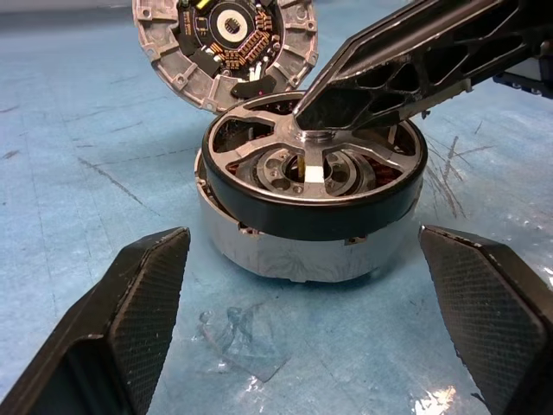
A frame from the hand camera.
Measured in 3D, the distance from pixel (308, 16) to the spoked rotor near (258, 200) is 126 millimeters.
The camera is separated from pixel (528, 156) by 213 millimeters.
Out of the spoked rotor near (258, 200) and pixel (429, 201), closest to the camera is the spoked rotor near (258, 200).
